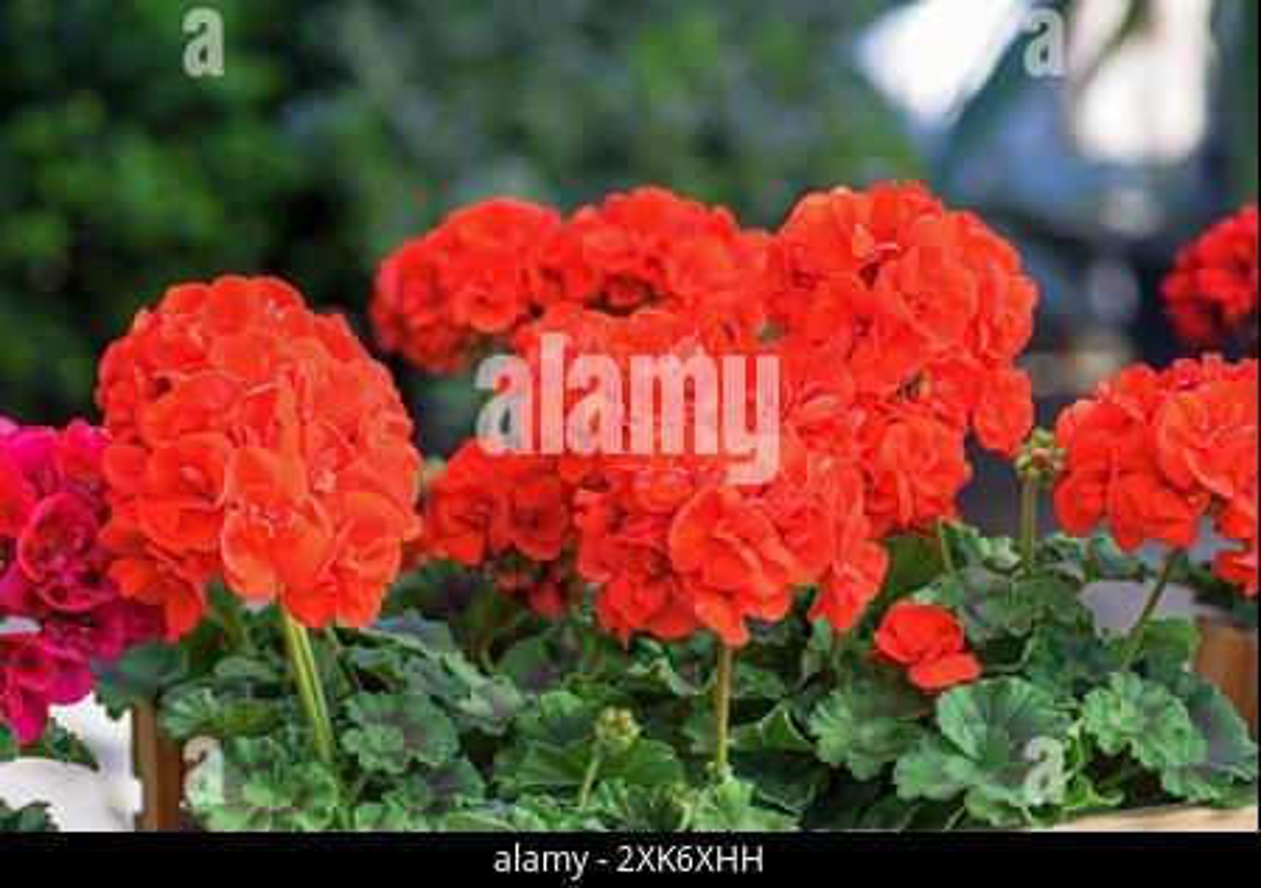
what is distance of the green leaf located at (984, 743) to the camera
[A] 102.5 cm [B] 175.4 cm [C] 59.9 cm [D] 35.0 cm
-> A
what is distance of the spot at (996, 732) to the camera
[A] 194.2 cm [B] 102.6 cm
-> B
what is distance of the red geranium flower located at (253, 458) to the camera
[A] 91.6 cm [B] 144.9 cm
-> A
